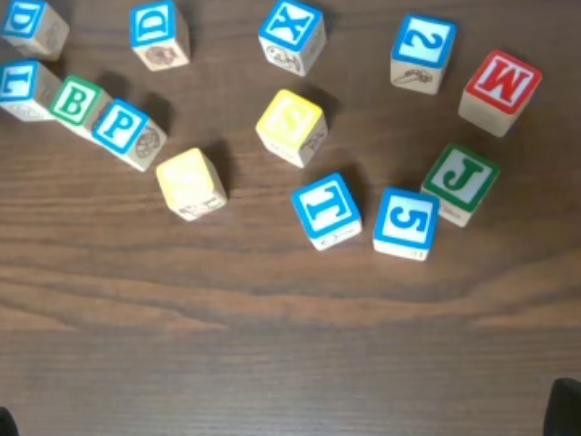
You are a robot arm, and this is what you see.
Input: Would a gripper moving from the pale-yellow-topped cube seen at (186, 175) to the blue-framed cube seen at (323, 201) need to go rightward in the frame?
Output: Yes
Input: Which side of the pale-yellow-topped cube seen at (186, 175), right or left, should a spoon go if it must sit between the pale-yellow-topped cube seen at (186, 175) and the blue-framed cube seen at (323, 201) in the picture?
Output: Right
